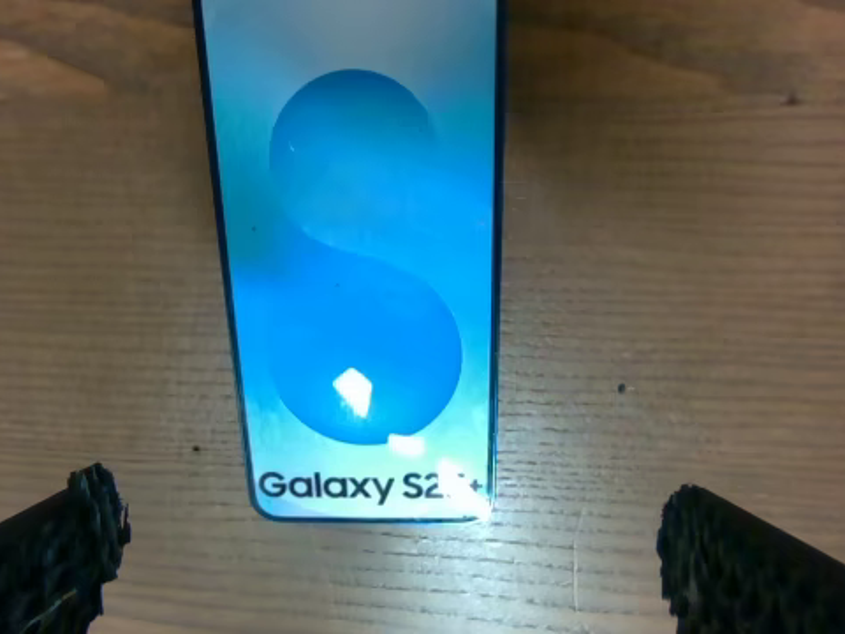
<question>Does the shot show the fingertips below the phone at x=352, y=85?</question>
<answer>Yes.</answer>
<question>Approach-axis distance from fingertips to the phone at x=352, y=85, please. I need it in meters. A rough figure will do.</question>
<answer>About 0.08 m.</answer>
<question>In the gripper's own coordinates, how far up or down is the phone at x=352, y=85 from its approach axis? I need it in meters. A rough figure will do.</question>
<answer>Up: 0.06 m.</answer>
